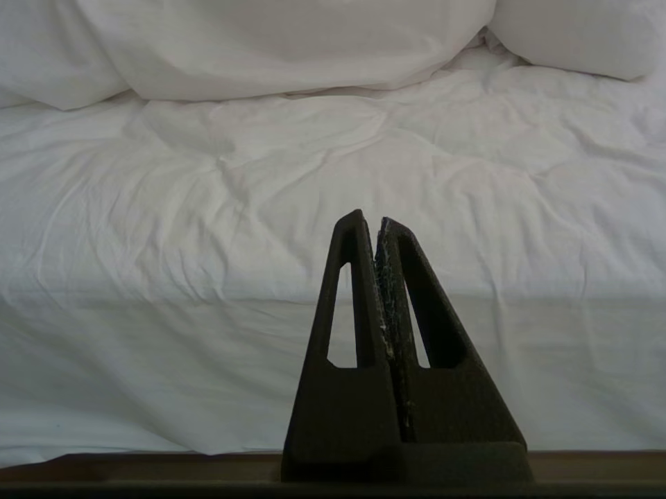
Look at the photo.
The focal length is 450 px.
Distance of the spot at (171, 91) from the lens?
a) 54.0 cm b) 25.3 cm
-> a) 54.0 cm
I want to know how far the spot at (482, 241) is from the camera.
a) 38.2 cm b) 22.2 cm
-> a) 38.2 cm
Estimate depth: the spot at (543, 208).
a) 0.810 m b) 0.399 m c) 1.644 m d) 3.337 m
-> b) 0.399 m
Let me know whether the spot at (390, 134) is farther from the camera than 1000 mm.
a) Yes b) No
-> b) No
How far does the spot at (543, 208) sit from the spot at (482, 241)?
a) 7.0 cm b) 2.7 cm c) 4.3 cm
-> a) 7.0 cm
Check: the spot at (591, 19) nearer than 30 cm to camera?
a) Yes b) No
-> b) No
